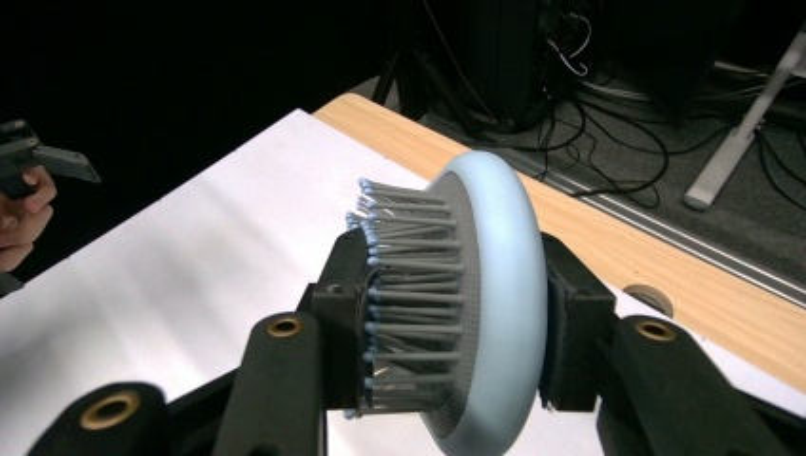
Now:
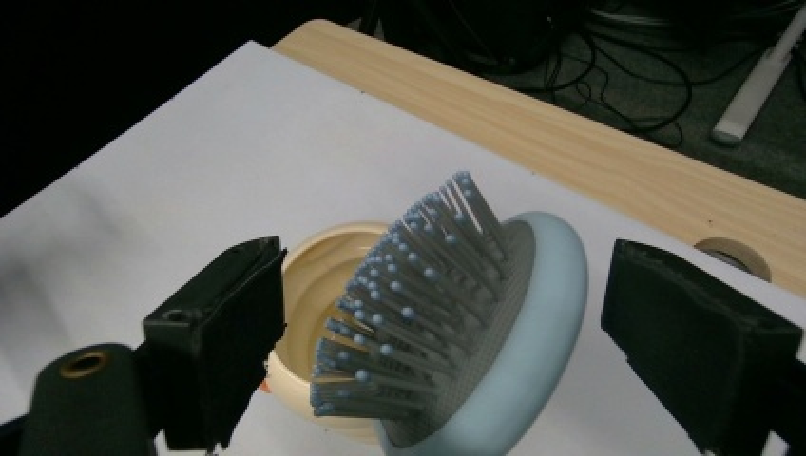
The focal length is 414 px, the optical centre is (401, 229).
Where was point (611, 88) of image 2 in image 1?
[597, 152]
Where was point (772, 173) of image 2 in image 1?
[736, 237]
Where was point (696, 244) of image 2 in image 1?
[625, 288]
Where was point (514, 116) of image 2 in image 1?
hidden
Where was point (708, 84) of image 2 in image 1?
[682, 154]
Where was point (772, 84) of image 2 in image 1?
[737, 159]
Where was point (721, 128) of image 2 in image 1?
[692, 194]
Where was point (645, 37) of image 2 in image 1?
[629, 108]
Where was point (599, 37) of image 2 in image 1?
[589, 105]
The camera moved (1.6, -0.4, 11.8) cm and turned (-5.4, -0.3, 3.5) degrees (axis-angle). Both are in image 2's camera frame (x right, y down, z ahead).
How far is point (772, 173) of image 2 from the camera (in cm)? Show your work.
In image 1: (736, 237)
Lens distortion: small
Corrected for the turn = (736, 237) rotated by (5.4, 0.3, -3.5) degrees = (740, 177)
Shift in x = 740 - 772 = -32 px
Pixels from centre = 740 - 401 = 339 px
Depth = (focal length * move right - pixels from centre * move ahead) / shift = (414 * 1.6 - 339 * 11.8) / (-32) = (662.4 - 4000.2) / (-32) = -3337.8 / (-32) = 104.3 cm
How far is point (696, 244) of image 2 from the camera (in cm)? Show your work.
In image 1: (625, 288)
Lens distortion: small
Corrected for the turn = (625, 288) rotated by (5.4, 0.3, -3.5) degrees = (628, 235)
Shift in x = 628 - 696 = -68 px
Pixels from centre = 628 - 401 = 227 px
Depth = (focal length * move right - pixels from centre * move ahead) / shift = (414 * 1.6 - 227 * 11.8) / (-68) = (662.4 - 2678.6) / (-68) = -2016.2 / (-68) = 29.7 cm
